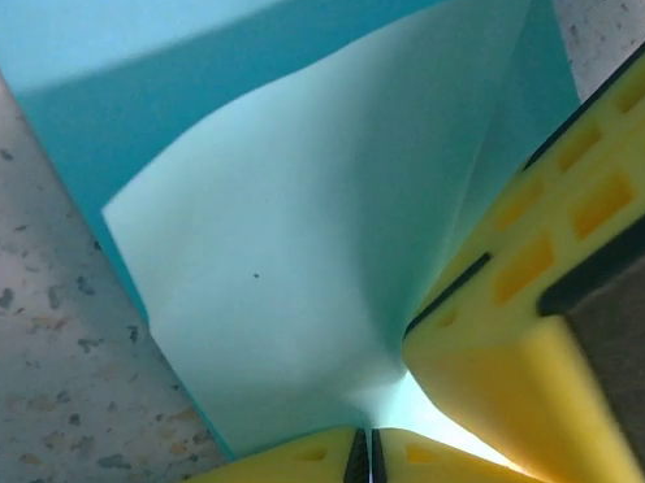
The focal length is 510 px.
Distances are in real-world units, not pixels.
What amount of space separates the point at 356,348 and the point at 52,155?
5.5cm

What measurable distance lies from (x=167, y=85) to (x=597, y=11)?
0.099 meters

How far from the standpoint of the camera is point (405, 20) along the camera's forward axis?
0.301 ft

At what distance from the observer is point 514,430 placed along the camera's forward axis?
0.206ft

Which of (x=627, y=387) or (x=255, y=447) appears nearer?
(x=627, y=387)

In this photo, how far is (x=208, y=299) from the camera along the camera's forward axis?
7.8cm

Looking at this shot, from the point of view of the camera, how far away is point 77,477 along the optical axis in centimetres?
7.3

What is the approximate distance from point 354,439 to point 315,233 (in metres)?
0.035

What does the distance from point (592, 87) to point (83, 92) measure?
0.344 feet

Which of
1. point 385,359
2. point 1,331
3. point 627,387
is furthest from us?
point 385,359

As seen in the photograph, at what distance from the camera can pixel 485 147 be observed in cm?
10.0

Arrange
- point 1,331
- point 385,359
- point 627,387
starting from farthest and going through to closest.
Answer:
point 385,359
point 1,331
point 627,387

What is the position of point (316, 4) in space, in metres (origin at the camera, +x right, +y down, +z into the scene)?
(-0.001, -0.039, 0.084)

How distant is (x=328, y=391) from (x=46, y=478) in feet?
0.142

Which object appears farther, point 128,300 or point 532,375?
point 128,300

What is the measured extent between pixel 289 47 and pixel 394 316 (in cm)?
4.9

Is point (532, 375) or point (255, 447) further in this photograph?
point (255, 447)

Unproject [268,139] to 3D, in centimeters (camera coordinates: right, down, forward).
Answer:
(-0.8, -1.6, 8.1)

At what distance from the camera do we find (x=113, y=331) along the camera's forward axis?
0.243ft

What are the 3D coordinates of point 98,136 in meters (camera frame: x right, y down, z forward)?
(-0.030, -0.014, 0.072)

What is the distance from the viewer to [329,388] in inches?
3.44

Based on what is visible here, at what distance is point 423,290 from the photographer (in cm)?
9.5

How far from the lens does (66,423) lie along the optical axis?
0.236 ft
